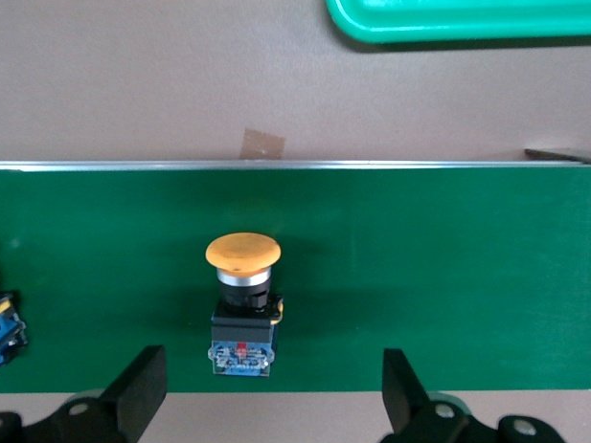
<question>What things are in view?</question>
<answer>Push button, green surface, green plastic item, tape, gripper fingers, partial blue part</answer>
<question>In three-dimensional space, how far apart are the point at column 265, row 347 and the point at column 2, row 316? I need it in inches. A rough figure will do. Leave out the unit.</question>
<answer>6</answer>
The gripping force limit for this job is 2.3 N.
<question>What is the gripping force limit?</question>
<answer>The gripping force limit is 2.3 N.</answer>
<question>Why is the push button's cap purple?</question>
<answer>The cap isn't purple; it is yellow-orange.</answer>
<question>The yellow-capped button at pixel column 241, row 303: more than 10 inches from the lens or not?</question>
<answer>Nope.</answer>
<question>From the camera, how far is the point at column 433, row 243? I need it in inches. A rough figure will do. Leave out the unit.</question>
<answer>8</answer>
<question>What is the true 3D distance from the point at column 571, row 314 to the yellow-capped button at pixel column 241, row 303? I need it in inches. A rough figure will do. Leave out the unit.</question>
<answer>8</answer>
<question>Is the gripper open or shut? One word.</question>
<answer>Open</answer>
